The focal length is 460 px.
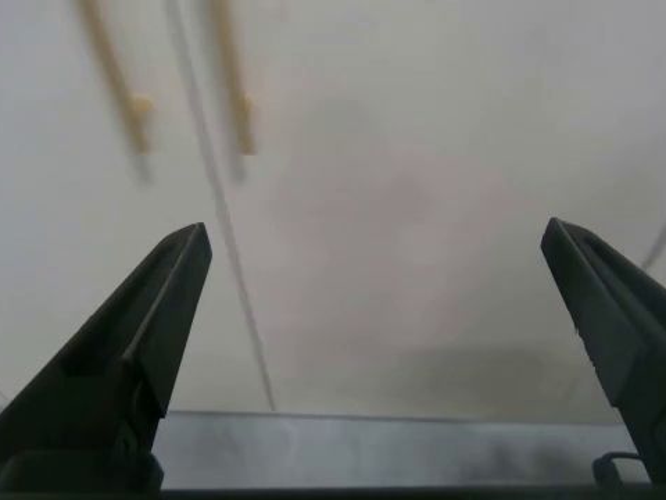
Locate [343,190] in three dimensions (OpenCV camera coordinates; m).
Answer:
(0.009, -0.049, 0.376)

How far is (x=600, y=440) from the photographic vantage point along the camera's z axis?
743mm

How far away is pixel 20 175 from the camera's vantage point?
1.230ft

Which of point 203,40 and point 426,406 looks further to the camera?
point 426,406

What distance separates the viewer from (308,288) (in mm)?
461

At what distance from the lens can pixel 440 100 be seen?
31.7cm

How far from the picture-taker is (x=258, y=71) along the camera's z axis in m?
0.308

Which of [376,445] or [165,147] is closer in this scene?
[165,147]

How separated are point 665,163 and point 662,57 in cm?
9.1

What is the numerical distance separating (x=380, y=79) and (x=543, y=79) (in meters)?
0.111

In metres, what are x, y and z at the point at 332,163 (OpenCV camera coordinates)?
(0.000, -0.068, 0.357)

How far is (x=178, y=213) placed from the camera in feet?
1.303

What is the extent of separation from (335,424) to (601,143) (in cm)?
62.6

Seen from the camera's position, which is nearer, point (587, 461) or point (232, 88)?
point (232, 88)

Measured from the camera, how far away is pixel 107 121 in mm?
338

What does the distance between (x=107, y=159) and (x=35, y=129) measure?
0.053 metres

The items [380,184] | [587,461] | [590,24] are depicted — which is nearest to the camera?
[590,24]

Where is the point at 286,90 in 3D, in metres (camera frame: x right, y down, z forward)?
(-0.032, -0.111, 0.317)

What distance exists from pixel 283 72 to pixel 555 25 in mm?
177

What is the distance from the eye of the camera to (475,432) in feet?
2.512

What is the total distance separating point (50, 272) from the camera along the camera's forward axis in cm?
45.7

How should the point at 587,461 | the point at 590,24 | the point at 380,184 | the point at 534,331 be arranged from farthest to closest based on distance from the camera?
the point at 587,461 → the point at 534,331 → the point at 380,184 → the point at 590,24

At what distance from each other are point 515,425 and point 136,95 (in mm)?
759
